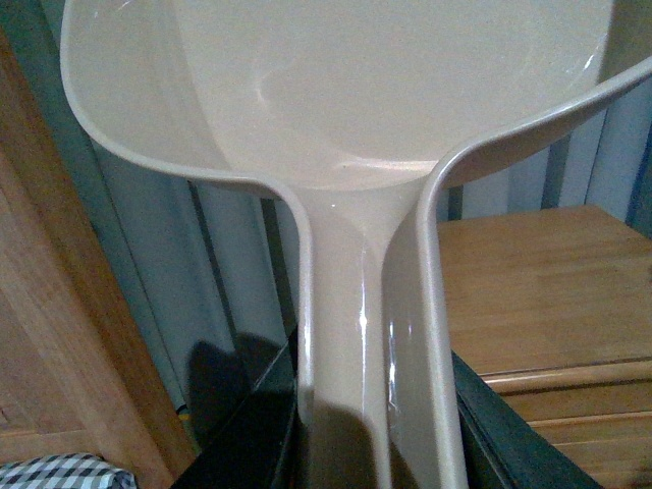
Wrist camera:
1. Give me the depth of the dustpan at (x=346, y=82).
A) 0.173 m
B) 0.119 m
A
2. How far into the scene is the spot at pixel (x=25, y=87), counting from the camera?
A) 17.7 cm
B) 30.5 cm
B
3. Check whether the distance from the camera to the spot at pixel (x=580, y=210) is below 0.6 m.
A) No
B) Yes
A
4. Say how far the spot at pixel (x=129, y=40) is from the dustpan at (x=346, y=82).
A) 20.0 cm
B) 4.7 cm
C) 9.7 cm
C
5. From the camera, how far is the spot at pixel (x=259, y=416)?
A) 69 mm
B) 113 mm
A
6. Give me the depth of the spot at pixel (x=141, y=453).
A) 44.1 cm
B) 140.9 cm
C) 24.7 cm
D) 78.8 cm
A
